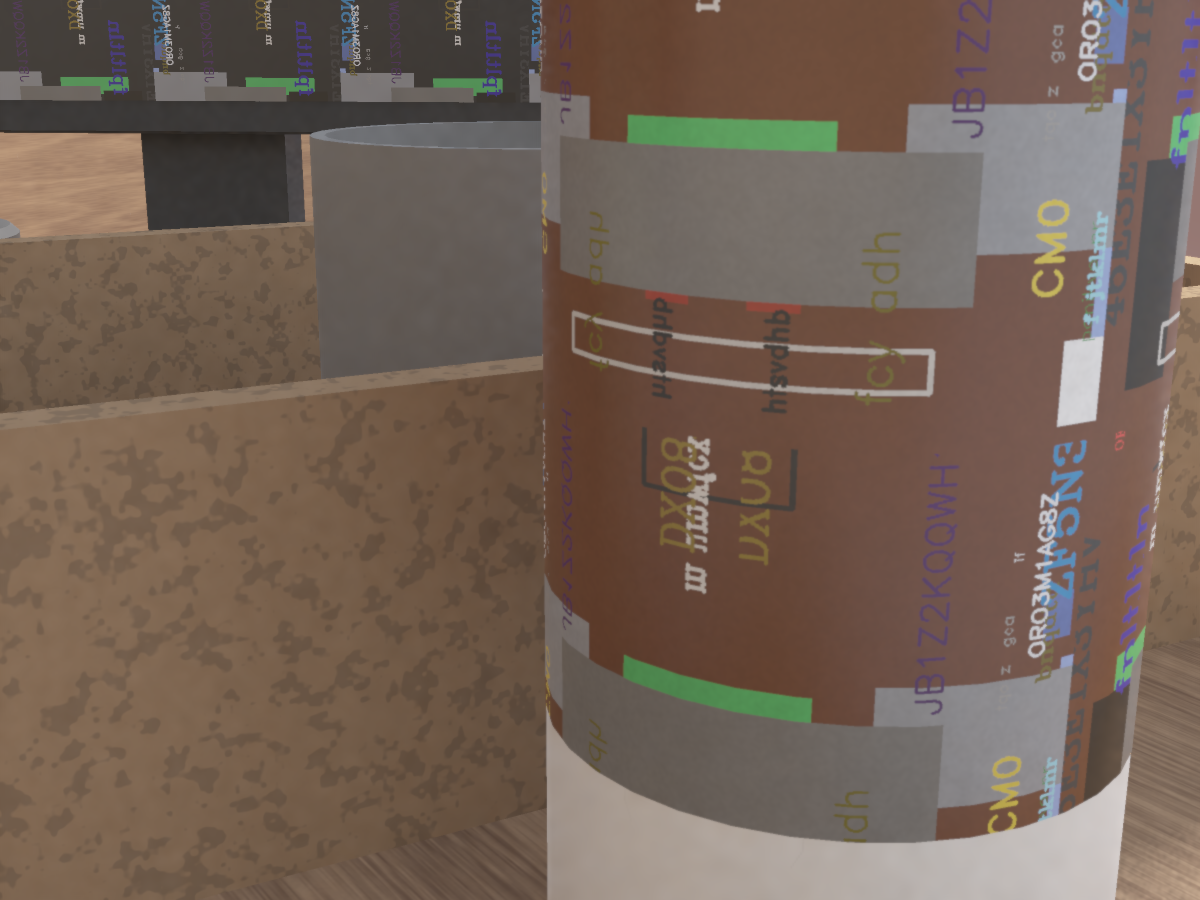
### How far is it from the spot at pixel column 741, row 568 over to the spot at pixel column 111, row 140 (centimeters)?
347.6 centimetres

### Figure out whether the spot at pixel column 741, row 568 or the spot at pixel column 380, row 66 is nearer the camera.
the spot at pixel column 741, row 568

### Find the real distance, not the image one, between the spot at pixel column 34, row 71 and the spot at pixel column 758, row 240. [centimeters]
47.4 centimetres

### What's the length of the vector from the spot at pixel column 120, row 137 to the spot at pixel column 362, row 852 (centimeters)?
341.8 centimetres

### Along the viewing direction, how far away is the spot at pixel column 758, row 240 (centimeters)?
14.7 centimetres

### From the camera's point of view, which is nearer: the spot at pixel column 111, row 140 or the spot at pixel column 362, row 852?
the spot at pixel column 362, row 852

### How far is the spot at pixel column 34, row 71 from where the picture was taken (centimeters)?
54.7 centimetres

